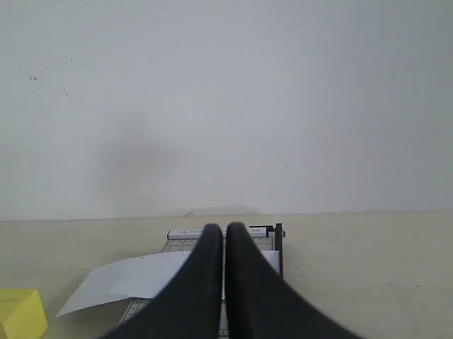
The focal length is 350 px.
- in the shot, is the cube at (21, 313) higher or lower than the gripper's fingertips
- Lower.
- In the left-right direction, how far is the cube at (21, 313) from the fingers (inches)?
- Left by 9.4 in.
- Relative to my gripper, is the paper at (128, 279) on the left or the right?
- Left.
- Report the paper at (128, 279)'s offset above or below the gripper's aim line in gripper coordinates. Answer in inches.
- Down by 10.0 in.
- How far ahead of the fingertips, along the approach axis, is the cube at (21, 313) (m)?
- 0.226 m.
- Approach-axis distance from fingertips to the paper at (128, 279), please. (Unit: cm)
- 28.9 cm.
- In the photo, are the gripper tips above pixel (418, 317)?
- Yes.
